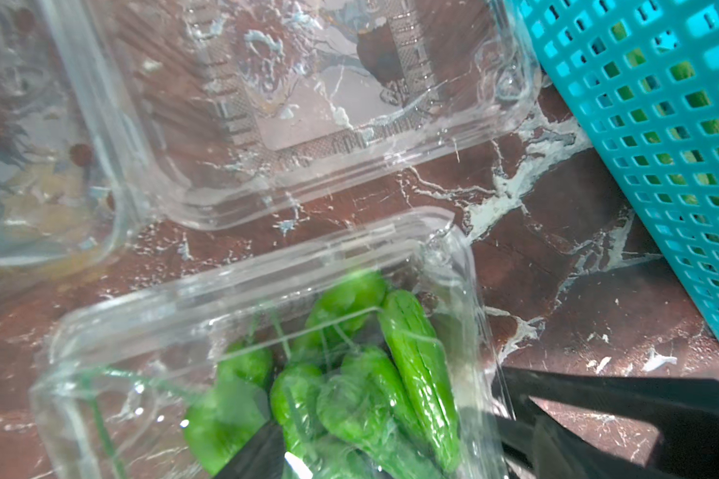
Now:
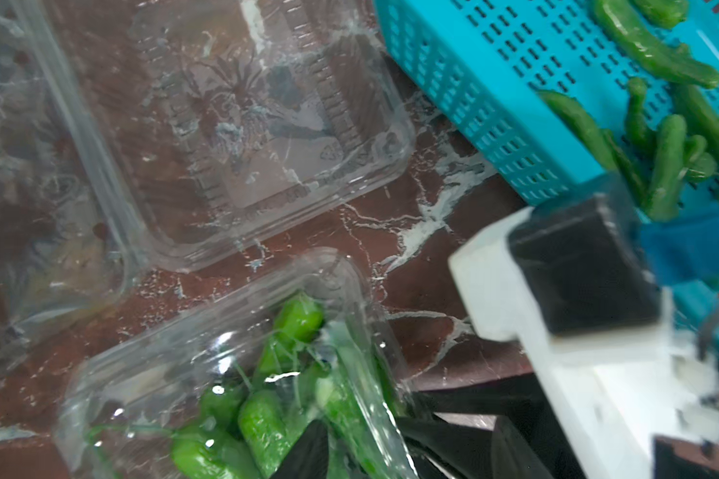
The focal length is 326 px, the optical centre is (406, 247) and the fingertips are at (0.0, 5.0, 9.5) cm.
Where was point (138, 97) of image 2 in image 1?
out of view
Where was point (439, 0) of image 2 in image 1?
out of view
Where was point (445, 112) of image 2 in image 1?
[543, 59]
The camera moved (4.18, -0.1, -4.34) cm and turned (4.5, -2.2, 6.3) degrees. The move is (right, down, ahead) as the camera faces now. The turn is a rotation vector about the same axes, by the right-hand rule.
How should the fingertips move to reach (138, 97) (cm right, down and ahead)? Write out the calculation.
Same point in image 1: out of view, so can't triangulate
Estimated depth ≈ 19.5 cm
Right of the camera ≈ -16.0 cm
Down from the camera ≈ -8.4 cm
From the fingertips = (right, down, depth) - fingertips = (-16.0, -8.4, 19.5) - (0.0, 5.0, 9.5) = (-16.0, -13.4, 10.0) cm
Between the fingers? no
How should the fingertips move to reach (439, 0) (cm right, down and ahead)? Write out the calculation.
Same point in image 1: out of view, so can't triangulate
Estimated depth ≈ 11.7 cm
Right of the camera ≈ 1.2 cm
Down from the camera ≈ -8.3 cm
From the fingertips = (right, down, depth) - fingertips = (1.2, -8.3, 11.7) - (0.0, 5.0, 9.5) = (1.2, -13.3, 2.2) cm
Between the fingers? no
